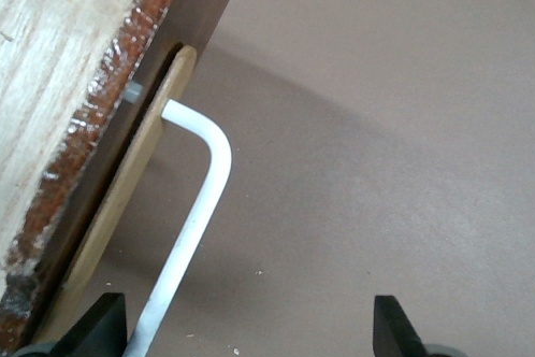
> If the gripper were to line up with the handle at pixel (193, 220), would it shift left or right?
left
